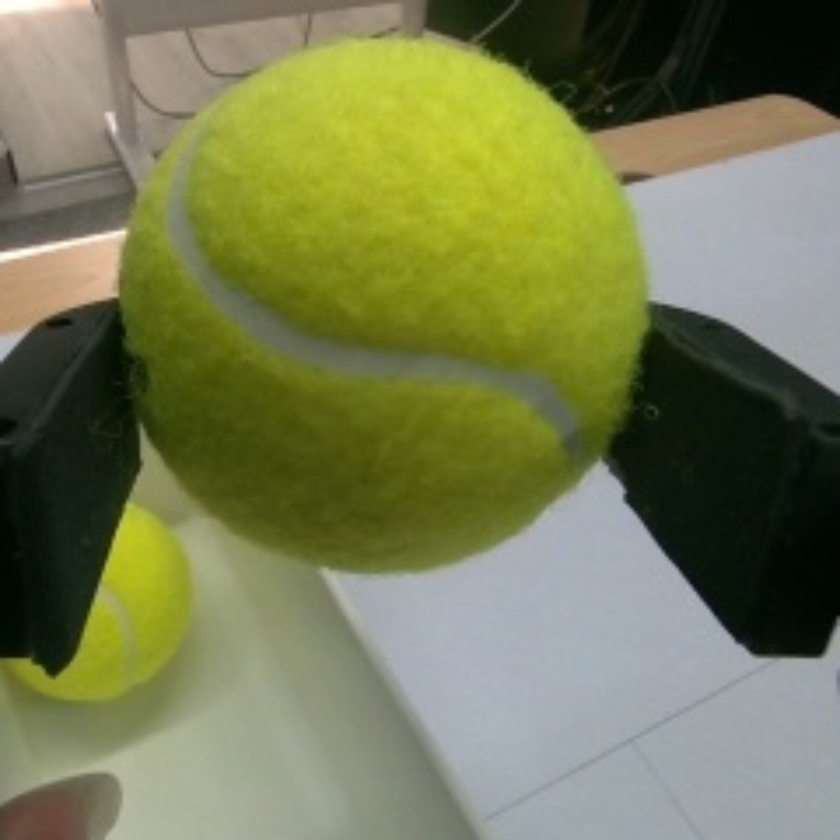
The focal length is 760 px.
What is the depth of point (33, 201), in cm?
169.4
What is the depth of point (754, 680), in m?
0.283
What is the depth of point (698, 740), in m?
0.266
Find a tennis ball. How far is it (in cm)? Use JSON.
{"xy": [383, 260], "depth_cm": 6.5}
